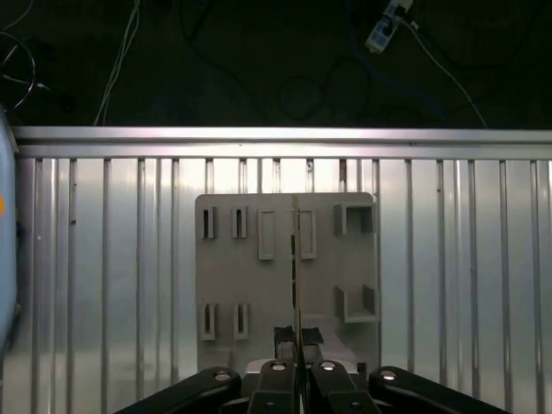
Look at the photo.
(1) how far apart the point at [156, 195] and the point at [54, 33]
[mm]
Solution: 1261
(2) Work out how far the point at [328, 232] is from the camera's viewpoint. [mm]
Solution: 398
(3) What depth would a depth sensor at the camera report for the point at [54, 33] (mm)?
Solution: 1249
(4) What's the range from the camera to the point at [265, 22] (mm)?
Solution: 1271
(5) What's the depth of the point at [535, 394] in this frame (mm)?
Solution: 406
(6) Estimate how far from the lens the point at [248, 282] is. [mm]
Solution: 393
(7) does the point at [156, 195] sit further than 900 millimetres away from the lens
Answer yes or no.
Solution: No.
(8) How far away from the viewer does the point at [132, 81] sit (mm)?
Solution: 1246
